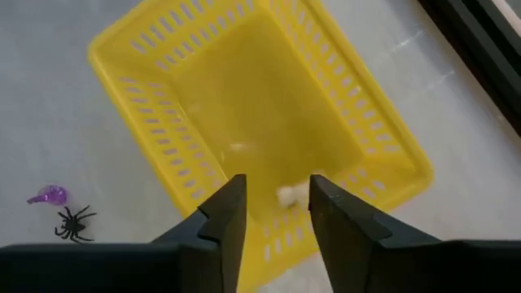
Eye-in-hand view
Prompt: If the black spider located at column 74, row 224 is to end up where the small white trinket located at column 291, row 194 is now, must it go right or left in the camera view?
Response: Right.

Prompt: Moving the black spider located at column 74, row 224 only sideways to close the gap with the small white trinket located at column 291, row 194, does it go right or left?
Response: Right.

